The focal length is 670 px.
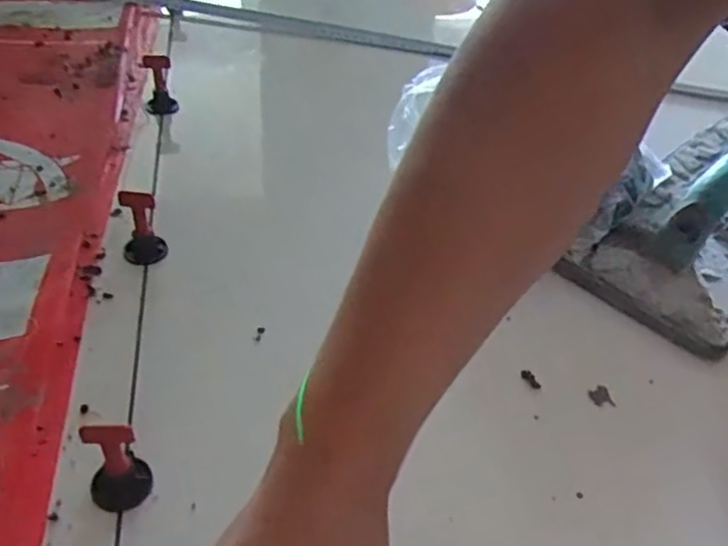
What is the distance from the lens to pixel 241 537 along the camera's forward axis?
244 mm

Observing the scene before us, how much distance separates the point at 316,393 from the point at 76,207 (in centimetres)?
35.3

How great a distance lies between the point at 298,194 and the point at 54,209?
332 mm

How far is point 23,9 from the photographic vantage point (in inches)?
31.32

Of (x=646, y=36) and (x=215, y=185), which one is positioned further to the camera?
(x=215, y=185)

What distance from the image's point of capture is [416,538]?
1.123 feet

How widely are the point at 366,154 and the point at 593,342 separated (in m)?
0.46

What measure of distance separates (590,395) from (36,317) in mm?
355

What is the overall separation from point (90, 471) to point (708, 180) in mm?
467

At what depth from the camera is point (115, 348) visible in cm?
43.0

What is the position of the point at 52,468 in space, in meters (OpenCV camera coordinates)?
(-0.166, 0.104, 0.359)

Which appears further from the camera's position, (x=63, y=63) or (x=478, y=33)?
(x=63, y=63)

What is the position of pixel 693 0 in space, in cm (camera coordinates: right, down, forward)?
(11.6, -9.6, 23.7)

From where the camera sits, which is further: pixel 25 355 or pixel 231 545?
pixel 25 355

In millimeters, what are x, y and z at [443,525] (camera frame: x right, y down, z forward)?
(41, 132, 349)

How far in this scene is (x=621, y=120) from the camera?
0.857 ft

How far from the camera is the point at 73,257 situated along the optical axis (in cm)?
48.0

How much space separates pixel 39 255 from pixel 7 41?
38.3 centimetres

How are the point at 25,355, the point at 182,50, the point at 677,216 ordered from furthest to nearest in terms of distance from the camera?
the point at 182,50, the point at 677,216, the point at 25,355

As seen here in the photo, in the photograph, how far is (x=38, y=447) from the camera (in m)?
0.36

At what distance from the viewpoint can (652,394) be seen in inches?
17.06

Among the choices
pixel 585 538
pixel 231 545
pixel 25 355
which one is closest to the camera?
pixel 231 545

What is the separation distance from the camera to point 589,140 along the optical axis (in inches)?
10.28
